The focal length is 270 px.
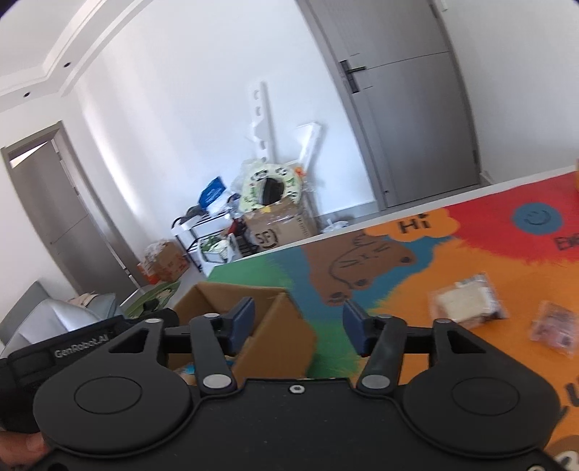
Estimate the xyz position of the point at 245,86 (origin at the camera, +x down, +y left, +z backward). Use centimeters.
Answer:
(-105.2, 35.4, -163.2)

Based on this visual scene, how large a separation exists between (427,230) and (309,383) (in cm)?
41.0

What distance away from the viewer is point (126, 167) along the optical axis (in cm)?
212.3

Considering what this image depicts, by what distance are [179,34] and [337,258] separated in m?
2.060

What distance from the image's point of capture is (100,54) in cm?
151.4

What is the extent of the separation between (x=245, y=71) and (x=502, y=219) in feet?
5.891

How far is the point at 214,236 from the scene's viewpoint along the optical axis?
77.27 inches

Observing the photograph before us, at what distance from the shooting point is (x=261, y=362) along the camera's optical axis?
213mm

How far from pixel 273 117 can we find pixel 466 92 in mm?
1364

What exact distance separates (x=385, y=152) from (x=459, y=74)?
0.806 m

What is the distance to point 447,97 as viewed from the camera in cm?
143.8

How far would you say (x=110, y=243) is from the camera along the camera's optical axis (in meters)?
2.330

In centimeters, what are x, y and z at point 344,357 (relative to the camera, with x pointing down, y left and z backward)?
(13.3, -5.3, -28.2)

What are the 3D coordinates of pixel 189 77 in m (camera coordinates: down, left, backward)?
(-1.188, 0.790, -1.630)

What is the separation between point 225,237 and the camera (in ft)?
6.153

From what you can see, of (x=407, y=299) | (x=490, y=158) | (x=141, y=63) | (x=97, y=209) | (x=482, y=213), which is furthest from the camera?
(x=97, y=209)

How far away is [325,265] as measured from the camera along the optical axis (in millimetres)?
444

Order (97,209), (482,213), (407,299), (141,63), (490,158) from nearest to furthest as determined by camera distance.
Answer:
1. (407,299)
2. (482,213)
3. (490,158)
4. (141,63)
5. (97,209)

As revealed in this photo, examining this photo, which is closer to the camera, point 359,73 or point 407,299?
point 407,299

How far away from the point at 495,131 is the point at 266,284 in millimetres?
1596

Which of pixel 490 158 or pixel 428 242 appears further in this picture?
pixel 490 158

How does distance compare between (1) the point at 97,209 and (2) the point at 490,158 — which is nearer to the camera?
(2) the point at 490,158

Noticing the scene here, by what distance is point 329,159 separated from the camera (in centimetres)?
183.0
